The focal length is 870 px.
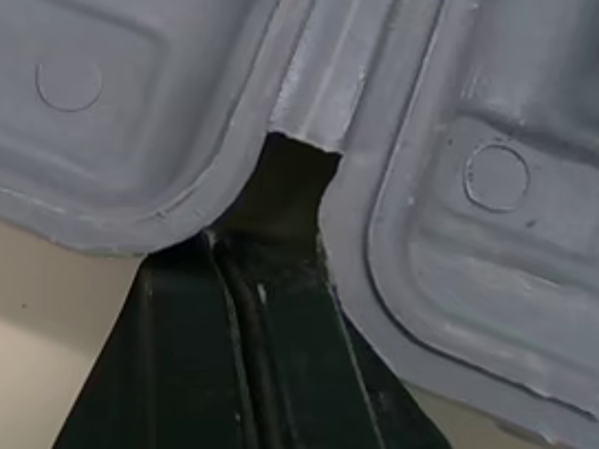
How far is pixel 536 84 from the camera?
10.5 cm

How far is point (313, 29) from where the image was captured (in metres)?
0.090

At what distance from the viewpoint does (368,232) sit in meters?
0.084

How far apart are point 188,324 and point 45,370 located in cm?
2.9

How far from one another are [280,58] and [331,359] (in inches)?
1.24

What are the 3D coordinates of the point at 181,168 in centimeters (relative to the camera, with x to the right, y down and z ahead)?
(-1.3, -0.6, 9.5)

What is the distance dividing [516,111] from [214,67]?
1.37 inches

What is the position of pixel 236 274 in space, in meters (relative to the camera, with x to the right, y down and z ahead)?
(-0.006, 0.005, 0.086)

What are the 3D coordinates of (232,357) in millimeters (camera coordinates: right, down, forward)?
(-6, 11, 74)

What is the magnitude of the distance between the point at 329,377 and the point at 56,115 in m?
0.045

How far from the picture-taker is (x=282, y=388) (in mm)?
70

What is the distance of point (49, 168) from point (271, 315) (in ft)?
0.106

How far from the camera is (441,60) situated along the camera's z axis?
89 millimetres

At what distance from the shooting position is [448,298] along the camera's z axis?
3.44 inches

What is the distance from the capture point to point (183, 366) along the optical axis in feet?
0.232

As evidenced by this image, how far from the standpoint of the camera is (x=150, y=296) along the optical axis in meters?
0.080

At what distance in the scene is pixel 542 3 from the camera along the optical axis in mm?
106
